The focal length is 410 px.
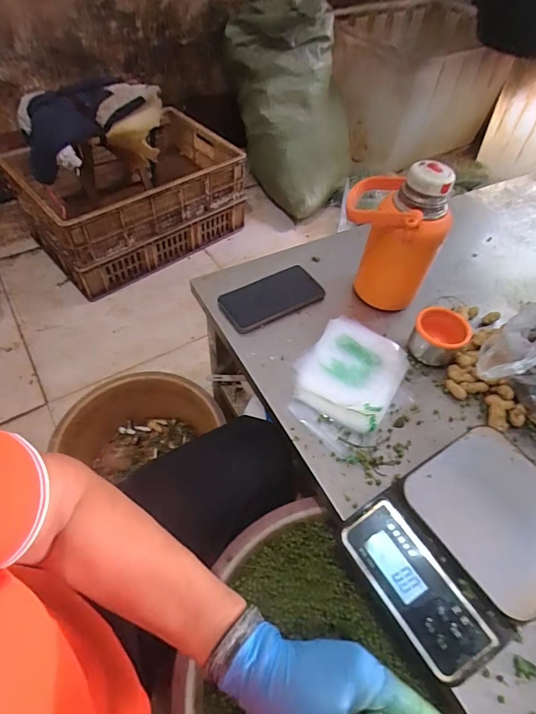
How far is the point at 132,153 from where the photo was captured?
1159 millimetres

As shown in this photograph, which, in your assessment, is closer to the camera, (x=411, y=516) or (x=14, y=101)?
(x=411, y=516)

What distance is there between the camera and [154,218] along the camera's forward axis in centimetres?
123.4

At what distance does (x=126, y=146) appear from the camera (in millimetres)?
1128

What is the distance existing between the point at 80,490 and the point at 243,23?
5.783 feet

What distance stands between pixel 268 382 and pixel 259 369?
0.079 ft

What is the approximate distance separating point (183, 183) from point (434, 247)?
914mm

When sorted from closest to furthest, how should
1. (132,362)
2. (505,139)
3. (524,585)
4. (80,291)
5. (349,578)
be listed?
(524,585), (349,578), (132,362), (80,291), (505,139)

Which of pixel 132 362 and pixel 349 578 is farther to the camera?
pixel 132 362

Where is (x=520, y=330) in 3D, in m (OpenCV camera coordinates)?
(0.311, -0.032, 0.504)

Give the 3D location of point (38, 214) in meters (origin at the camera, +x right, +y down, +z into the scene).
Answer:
(-0.663, -0.411, 1.179)

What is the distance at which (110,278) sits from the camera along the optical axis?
1.31 metres

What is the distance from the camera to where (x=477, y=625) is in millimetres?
351

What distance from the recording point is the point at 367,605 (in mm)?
466

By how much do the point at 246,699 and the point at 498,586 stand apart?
0.23 metres

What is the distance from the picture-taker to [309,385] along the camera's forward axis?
51.5 cm

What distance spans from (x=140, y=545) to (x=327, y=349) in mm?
339

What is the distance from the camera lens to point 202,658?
0.955 ft

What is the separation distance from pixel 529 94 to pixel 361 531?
200.1 centimetres

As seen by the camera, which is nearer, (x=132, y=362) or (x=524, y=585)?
(x=524, y=585)

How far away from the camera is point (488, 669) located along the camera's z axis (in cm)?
35.8

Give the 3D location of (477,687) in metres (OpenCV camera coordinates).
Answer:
(0.180, 0.284, 0.351)

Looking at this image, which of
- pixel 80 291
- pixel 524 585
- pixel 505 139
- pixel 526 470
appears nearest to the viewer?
pixel 524 585
